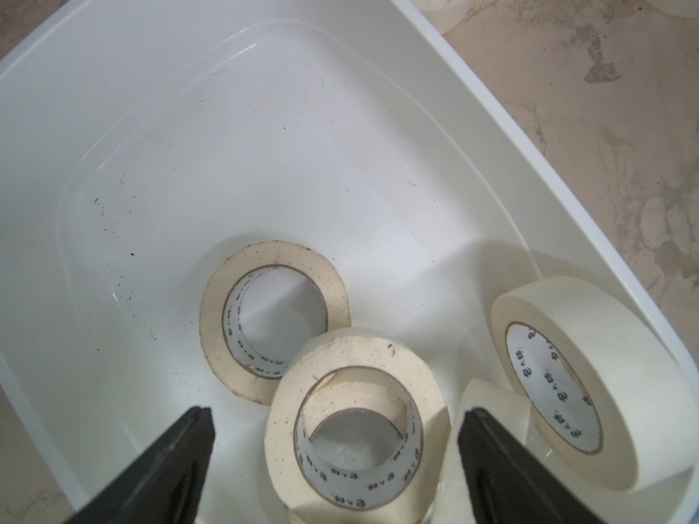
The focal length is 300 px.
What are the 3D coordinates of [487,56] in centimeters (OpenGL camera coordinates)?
(12.8, 17.8, -27.9)

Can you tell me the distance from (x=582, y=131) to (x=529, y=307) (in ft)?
0.624

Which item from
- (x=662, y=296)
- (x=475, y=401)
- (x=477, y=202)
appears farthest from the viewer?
(x=662, y=296)

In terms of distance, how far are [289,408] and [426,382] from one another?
3.43 inches

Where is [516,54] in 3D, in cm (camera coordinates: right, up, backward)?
(15.5, 18.1, -28.0)

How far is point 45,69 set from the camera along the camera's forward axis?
0.193 meters

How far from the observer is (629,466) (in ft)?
0.529

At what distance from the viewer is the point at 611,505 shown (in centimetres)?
20.0

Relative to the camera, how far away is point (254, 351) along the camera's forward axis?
0.260 m

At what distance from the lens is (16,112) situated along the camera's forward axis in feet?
0.645

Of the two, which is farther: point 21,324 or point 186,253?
point 186,253

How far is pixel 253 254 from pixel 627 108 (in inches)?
13.97

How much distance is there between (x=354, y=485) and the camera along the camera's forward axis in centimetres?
20.8

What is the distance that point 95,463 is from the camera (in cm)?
18.3

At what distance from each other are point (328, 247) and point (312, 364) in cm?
10.2

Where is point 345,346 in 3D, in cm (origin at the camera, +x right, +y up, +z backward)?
(-0.3, -5.0, -19.5)

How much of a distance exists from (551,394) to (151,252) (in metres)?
0.339

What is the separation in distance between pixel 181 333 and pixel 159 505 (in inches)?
8.67

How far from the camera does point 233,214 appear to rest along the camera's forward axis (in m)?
0.265

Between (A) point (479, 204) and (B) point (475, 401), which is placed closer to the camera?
(B) point (475, 401)

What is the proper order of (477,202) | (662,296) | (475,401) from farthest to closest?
(662,296)
(477,202)
(475,401)

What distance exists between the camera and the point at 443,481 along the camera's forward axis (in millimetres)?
172

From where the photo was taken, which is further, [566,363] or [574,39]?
[574,39]
